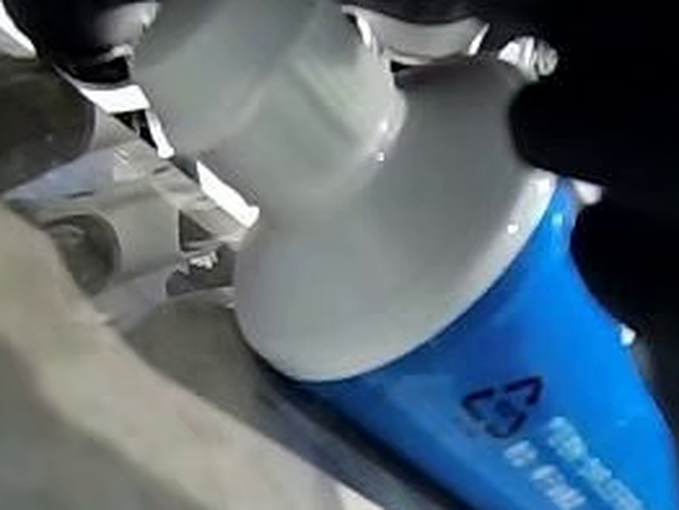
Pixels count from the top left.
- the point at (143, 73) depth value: 96 mm.
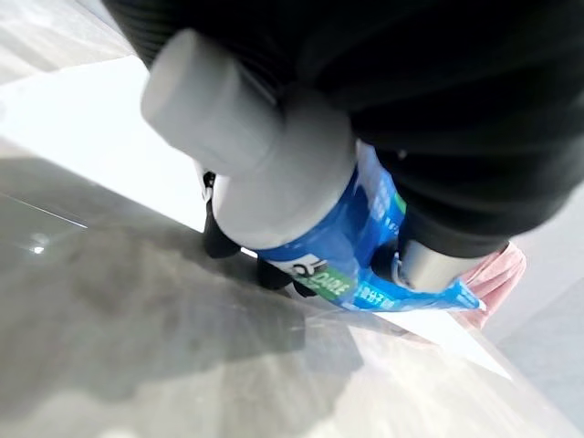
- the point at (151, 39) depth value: 60 mm.
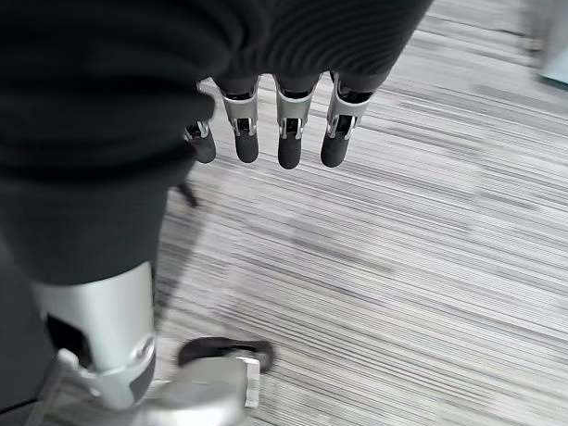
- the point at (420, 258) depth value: 585 mm.
